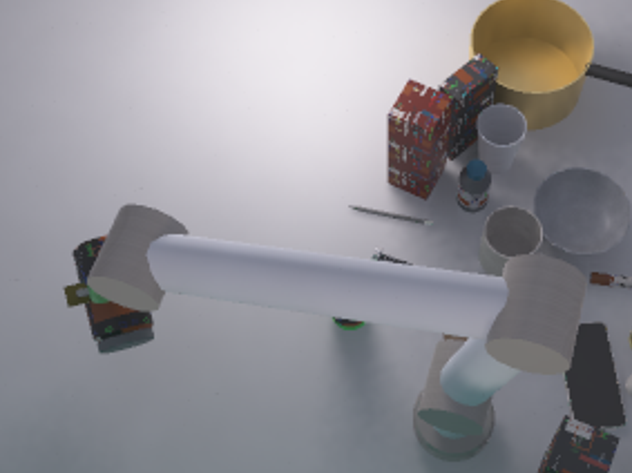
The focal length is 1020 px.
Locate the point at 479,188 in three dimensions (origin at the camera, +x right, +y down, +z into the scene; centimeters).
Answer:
(24.9, -7.4, 155.1)

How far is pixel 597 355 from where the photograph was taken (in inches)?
58.76

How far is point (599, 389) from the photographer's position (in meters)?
1.471

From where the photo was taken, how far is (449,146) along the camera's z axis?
162.6 cm

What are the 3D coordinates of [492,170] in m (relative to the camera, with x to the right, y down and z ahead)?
(0.285, -0.106, 1.635)

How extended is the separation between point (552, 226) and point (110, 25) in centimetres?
85.1

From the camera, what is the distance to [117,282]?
116.4 centimetres

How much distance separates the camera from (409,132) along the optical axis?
1476 mm

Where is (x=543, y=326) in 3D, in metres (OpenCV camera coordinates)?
(0.224, 0.089, 1.001)

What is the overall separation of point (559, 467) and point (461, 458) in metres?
0.218

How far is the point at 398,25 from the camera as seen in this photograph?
1788 millimetres

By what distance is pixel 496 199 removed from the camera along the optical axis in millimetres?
1624

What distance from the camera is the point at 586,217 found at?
1596 millimetres

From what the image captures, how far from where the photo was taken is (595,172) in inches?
62.39
